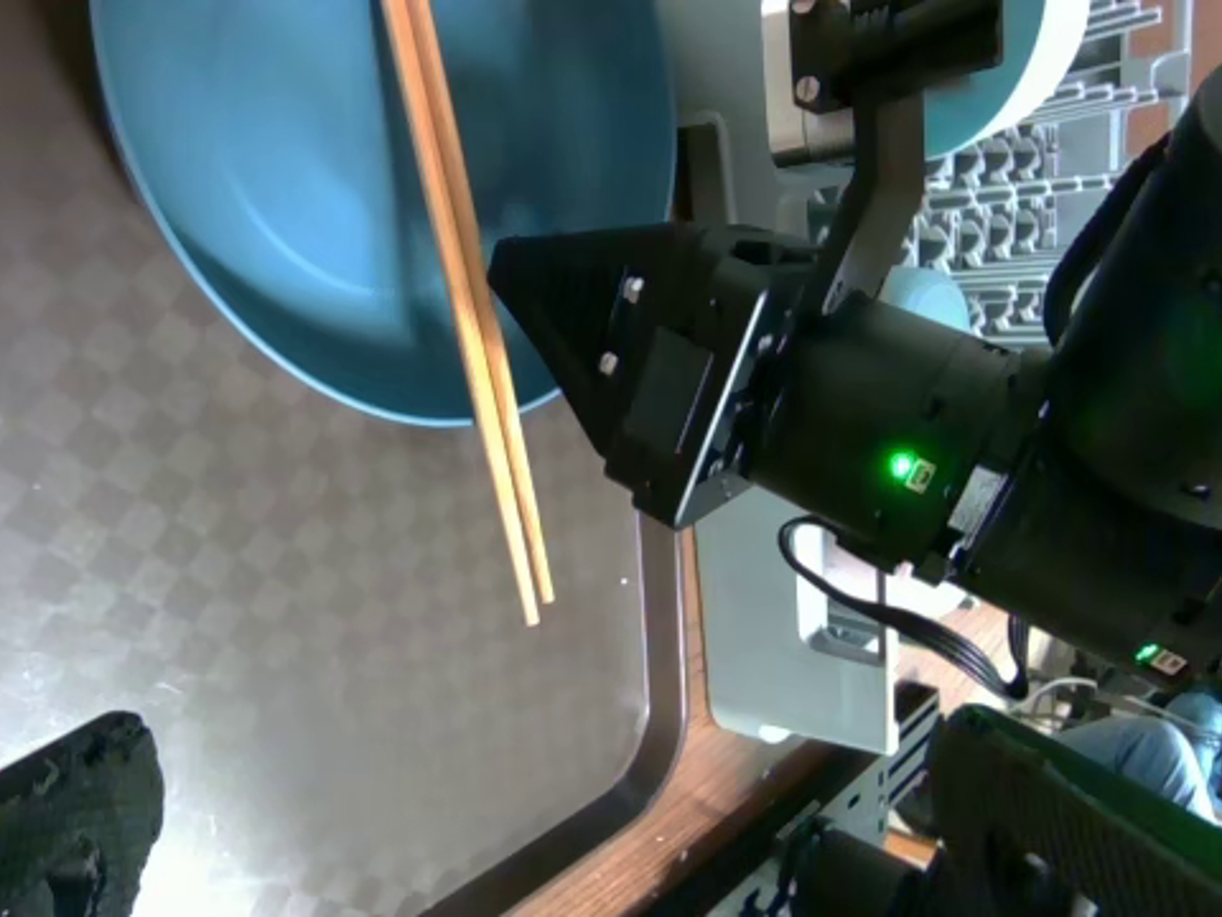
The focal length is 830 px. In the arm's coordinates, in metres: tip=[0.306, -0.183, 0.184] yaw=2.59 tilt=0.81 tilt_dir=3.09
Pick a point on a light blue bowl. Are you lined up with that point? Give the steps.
Light blue bowl: pixel (253, 92)
Where the gripper would land if it went straight down: (84, 525)
Offset right in the picture ~ 0.052 m
Offset up in the picture ~ 0.129 m
Picture right, in the arm's axes = (cos(yaw), sin(yaw)) = (cos(2.59), sin(2.59)) = (-0.852, 0.524)
Picture up, in the arm's axes = (-sin(yaw), cos(yaw)) = (-0.524, -0.852)
Move = offset right * picture right + offset up * picture up = 0.052 * (-0.852, 0.524) + 0.129 * (-0.524, -0.852) = (-0.112, -0.083) m
New position = tip + move = (0.306, -0.183) + (-0.112, -0.083) = (0.194, -0.266) m
Length of the move = sqrt((-0.112)**2 + (-0.083)**2) = 0.139 m
Lined up (within 0.02 m)? 0.139 >= 0.02, so no
